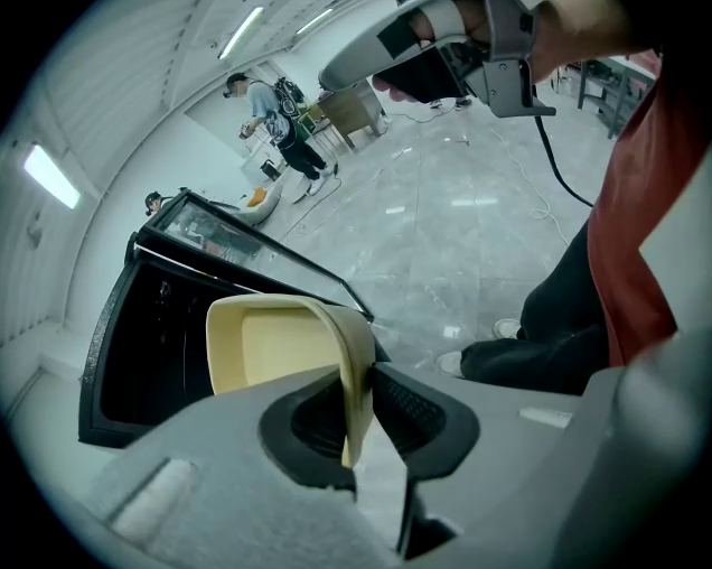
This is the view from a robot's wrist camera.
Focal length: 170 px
What depth does the camera see the container at x=279, y=348 at in mm? Roughly is fine. Spell it out.
=> one hundred forty millimetres
Estimate the distance between the camera and the spot at pixel x=437, y=224. In mm, please. Roughly is fine. Spell it out.
=> nine hundred ninety millimetres
Estimate the true distance between the container at x=279, y=348 and the spot at pixel x=236, y=376. In mm, please. Roughly is fine. Spell it out.
=> seventy-two millimetres
Looking at this photo, would you say the spot at pixel x=355, y=227 is nearer to the camera than the spot at pixel x=320, y=137? Yes or no?
=> yes
The spot at pixel x=484, y=214 vs the spot at pixel x=387, y=221: is the first one farther from the camera? Yes or no?
=> no
Can you tell how far the spot at pixel x=431, y=249 is from the camera in mm? Roughly is fine. Spell it out.
=> nine hundred sixty-three millimetres
Tell me the distance between the spot at pixel x=387, y=221 and the spot at pixel x=320, y=137. In mm, please. Roughly is fine. Spell it out.
=> two thousand sixty-seven millimetres
How far is the spot at pixel x=236, y=376 from me, looking through this camera in mm? Roughly is fine. Spell it out.
=> one hundred forty-seven millimetres
